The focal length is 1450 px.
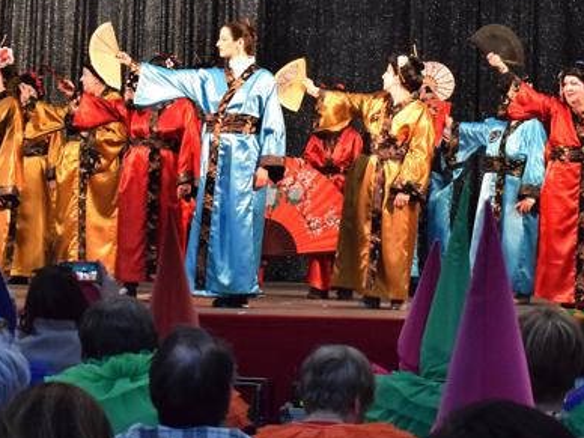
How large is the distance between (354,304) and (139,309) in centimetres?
618

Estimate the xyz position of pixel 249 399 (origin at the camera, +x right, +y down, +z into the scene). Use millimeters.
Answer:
(-199, 836, 6760)

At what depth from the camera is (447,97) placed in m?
11.0

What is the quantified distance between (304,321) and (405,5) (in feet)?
17.6

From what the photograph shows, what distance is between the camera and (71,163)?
433 inches

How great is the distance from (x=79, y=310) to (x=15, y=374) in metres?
1.36

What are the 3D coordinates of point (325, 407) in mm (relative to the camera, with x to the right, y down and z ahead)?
(80, 444, 3442)

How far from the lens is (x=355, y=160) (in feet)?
34.7

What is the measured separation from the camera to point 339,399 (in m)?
3.42

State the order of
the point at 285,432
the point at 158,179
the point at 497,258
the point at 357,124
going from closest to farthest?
the point at 497,258 < the point at 285,432 < the point at 158,179 < the point at 357,124

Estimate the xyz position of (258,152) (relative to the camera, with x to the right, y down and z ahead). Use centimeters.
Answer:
(-21, -41, 900)

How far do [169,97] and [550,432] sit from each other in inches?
313

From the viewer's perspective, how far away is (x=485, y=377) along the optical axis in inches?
90.5

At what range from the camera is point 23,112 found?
1055 centimetres

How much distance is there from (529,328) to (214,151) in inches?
234

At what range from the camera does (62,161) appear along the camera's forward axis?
11031 mm

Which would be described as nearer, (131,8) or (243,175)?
(243,175)

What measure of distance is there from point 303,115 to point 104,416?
1050 cm

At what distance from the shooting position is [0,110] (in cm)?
1016

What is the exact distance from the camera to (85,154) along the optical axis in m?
10.7

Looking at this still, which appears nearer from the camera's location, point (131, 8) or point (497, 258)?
point (497, 258)

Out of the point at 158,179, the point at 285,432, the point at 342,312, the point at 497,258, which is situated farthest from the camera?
the point at 158,179

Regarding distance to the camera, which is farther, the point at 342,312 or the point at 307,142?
the point at 307,142
